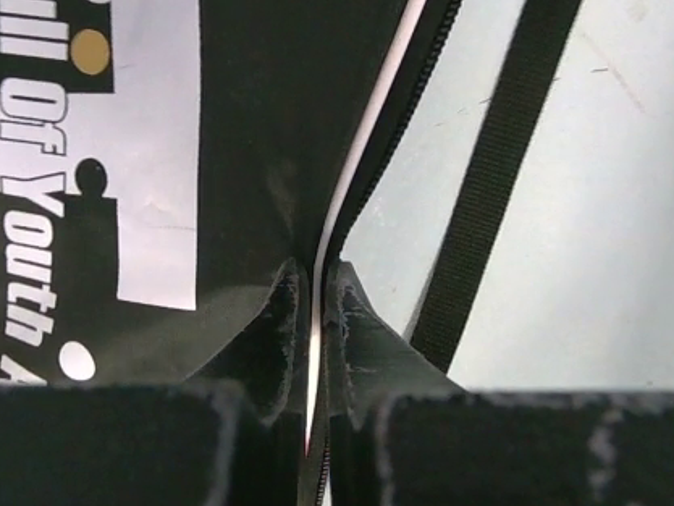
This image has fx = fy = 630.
1. Which is the closer of the two, the point at (548, 167) or the point at (25, 41)? Return JSON.
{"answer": "point at (25, 41)"}
2. Distance from the point at (482, 126) to the point at (456, 172)? (in cm) No need to be exact. Return JSON.
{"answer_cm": 2}
3. In this picture, how far from the camera is the point at (467, 349)? (in cm) No need to be exact. Return JSON.
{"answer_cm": 28}
4. Report the point-to-point distance between the point at (25, 41) and the point at (467, 349). (in cm) No need to be exact. Return JSON.
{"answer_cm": 21}
